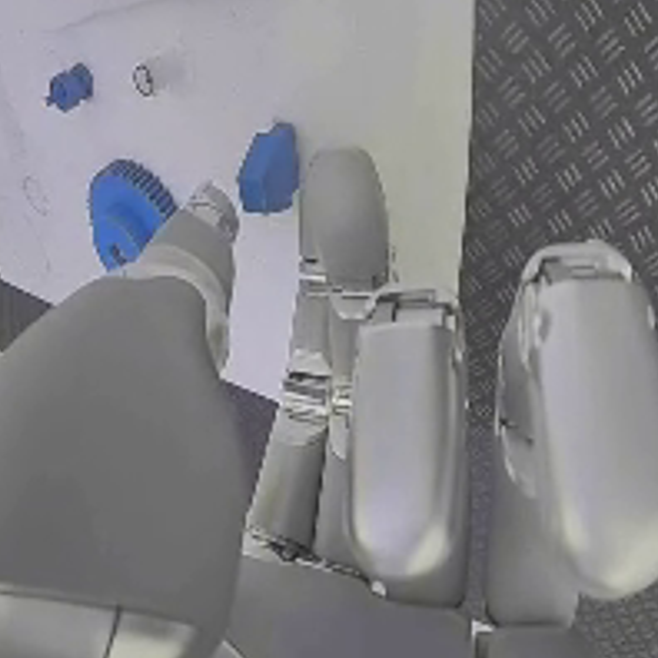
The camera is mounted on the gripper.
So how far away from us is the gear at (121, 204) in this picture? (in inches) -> About 7 inches.
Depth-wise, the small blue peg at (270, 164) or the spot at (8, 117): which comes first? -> The small blue peg at (270, 164).
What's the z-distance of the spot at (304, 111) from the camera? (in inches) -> About 5 inches.
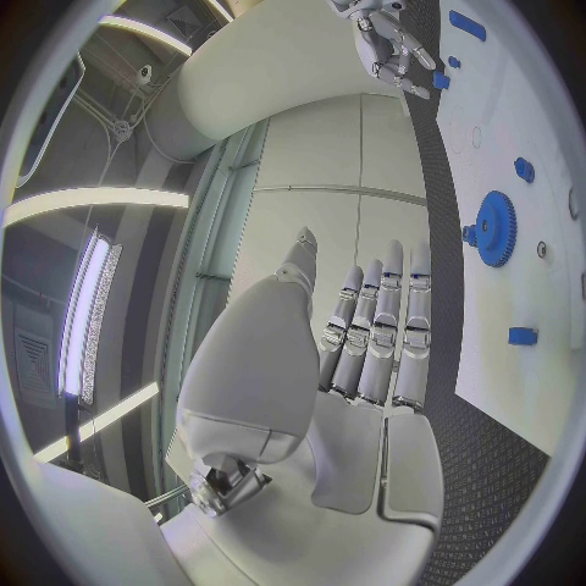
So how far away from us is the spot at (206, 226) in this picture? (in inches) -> About 63 inches.
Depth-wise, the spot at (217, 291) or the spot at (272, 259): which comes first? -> The spot at (272, 259).
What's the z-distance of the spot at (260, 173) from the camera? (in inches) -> About 45 inches.
